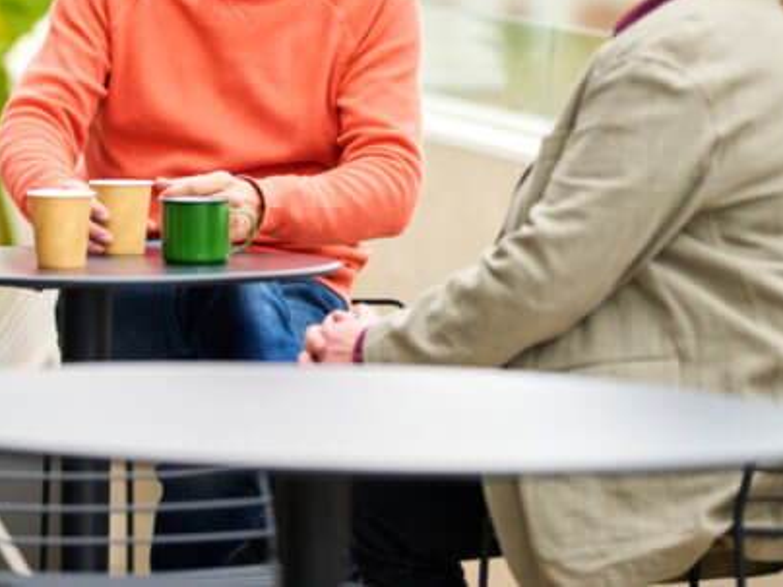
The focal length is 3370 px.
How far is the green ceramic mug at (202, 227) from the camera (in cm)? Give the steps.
Edges: (161, 231), (230, 231)
True size ≈ 8.3 cm
Size in the image = 230 - 161 = 69 px
Depth = focal length × true size / size in the image = 3370 × 8.3 / 69 = 405.4 cm
